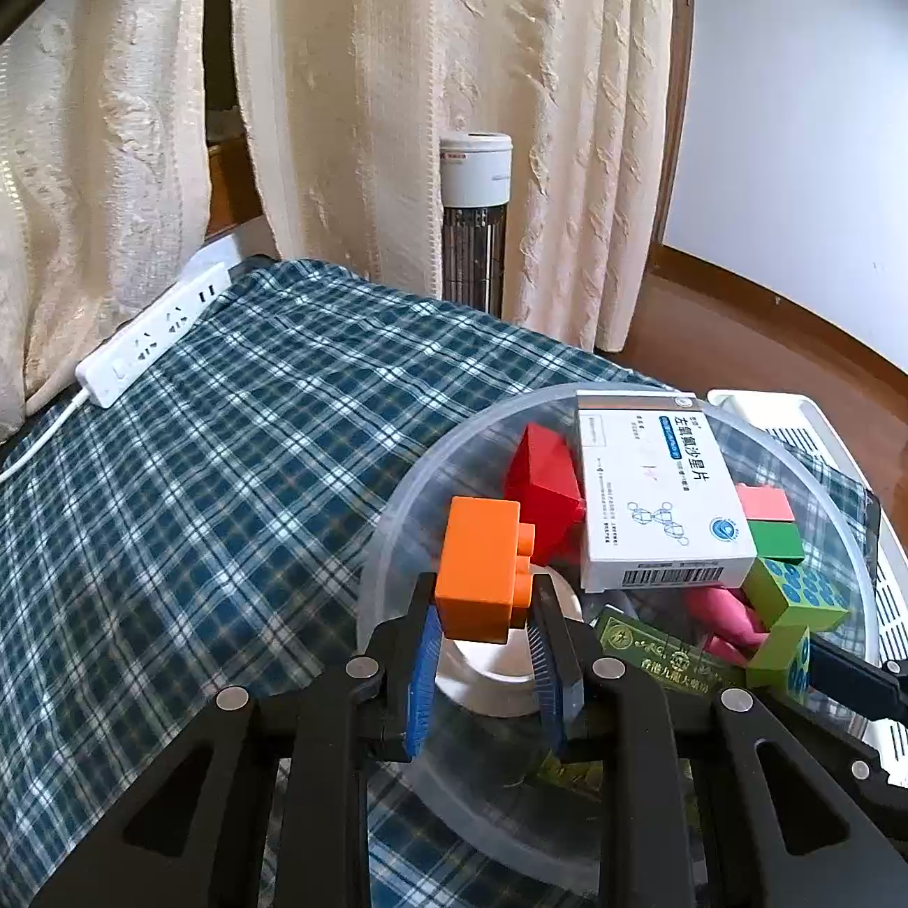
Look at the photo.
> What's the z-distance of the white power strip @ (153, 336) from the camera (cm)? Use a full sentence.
Measured from the camera, the white power strip @ (153, 336) is 29.0 cm away.
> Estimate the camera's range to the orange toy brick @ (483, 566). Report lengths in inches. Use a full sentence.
The range from the camera to the orange toy brick @ (483, 566) is 4.1 in.
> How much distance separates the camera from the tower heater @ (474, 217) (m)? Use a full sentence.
From where the picture was taken, the tower heater @ (474, 217) is about 0.507 m away.
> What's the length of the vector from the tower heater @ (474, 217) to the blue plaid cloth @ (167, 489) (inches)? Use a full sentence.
A string stretched from the tower heater @ (474, 217) to the blue plaid cloth @ (167, 489) would measure 19.6 in.
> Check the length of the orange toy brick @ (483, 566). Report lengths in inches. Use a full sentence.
The longest measurement of the orange toy brick @ (483, 566) is around 1.5 in.
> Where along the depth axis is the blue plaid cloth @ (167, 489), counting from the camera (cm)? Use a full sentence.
The range from the camera to the blue plaid cloth @ (167, 489) is 20.8 cm.
